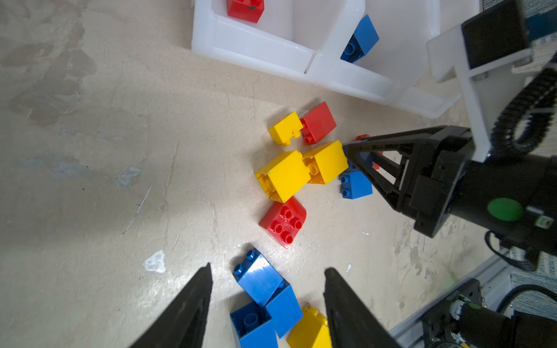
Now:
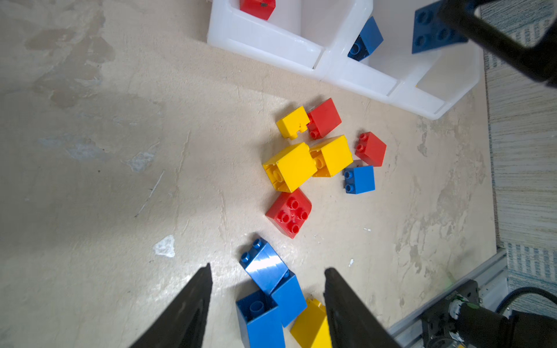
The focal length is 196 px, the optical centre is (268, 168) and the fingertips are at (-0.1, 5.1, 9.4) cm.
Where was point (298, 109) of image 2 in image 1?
[290, 114]
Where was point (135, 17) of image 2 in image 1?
[117, 27]
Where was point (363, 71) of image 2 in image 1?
[357, 72]
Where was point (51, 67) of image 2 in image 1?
[29, 84]
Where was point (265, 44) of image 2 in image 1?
[253, 51]
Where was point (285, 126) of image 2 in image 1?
[277, 133]
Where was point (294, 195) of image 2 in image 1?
[288, 204]
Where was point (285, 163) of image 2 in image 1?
[276, 173]
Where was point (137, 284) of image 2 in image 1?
[127, 302]
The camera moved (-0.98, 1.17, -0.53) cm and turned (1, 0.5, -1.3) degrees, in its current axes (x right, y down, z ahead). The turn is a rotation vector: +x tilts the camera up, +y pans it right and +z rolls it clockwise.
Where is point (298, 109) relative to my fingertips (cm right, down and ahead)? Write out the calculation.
In image 1: (290, 114)
Lens distortion: small
With the camera's turn undone = (290, 114) rotated by (-1, -0.5, 1.3) degrees = (289, 118)
Shift in x = 289 - 298 = -9 px, too small to triangulate
Depth ≈ 21.2 cm
Right of the camera ≈ 3.3 cm
Down from the camera ≈ -6.0 cm
From the fingertips = (right, down, depth) - fingertips = (3.3, -6.0, 21.2) - (-0.1, 5.1, 9.4) = (3.4, -11.1, 11.8) cm
Between the fingers? no
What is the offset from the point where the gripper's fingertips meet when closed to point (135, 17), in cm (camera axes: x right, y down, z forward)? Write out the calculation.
In image 1: (117, 27)
Lens distortion: small
With the camera's turn undone = (117, 27) rotated by (-1, -0.5, 1.3) degrees = (119, 28)
Shift in x = 119 - 135 = -16 px
Pixels from centre = 119 - 268 = -149 px
Depth = (focal length · move right - pixels from centre · move ahead) / shift = (196 · (-0.98) - (-149) · (-0.53)) / (-16) = (-192.08 - 78.97) / (-16) = -271.05 / (-16) = 16.9 cm
Right of the camera ≈ -11.4 cm
Down from the camera ≈ -12.2 cm
From the fingertips = (right, down, depth) - fingertips = (-11.4, -12.2, 16.9) - (-0.1, 5.1, 9.4) = (-11.3, -17.3, 7.5) cm
Between the fingers? no
